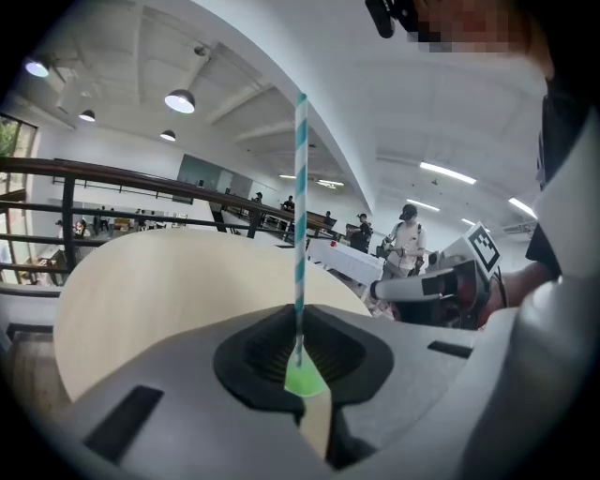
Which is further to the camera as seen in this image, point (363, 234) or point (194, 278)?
point (363, 234)

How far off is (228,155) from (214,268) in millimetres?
6760

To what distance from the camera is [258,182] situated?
648.4 centimetres

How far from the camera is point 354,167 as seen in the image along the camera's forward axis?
248.1 centimetres

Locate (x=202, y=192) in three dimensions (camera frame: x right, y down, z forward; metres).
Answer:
(-0.612, -0.286, 0.776)

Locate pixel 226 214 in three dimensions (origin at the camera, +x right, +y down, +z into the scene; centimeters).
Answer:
(-337.5, -108.6, 608.9)

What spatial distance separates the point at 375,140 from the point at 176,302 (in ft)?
14.809

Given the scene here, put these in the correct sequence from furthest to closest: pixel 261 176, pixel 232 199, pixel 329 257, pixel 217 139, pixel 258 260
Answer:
pixel 261 176 → pixel 217 139 → pixel 329 257 → pixel 232 199 → pixel 258 260

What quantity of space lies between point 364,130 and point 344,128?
3.494 feet

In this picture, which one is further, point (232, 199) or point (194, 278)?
point (232, 199)

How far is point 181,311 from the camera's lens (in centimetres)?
23.4

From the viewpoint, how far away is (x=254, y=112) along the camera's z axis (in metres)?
3.260

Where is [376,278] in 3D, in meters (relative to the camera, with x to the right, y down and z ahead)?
(0.828, 0.445, 1.378)

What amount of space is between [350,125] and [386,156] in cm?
242.8

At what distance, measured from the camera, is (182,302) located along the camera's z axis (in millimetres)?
258

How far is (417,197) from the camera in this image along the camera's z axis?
4799 millimetres

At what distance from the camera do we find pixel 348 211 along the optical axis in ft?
20.102

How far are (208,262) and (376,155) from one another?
477.0 cm

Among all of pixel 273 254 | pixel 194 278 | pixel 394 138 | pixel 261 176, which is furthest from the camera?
pixel 261 176

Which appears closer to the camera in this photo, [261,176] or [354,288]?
[354,288]

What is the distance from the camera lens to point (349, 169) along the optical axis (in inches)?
94.27

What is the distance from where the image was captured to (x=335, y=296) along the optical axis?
52.7 cm

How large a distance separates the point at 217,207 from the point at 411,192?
8905 mm
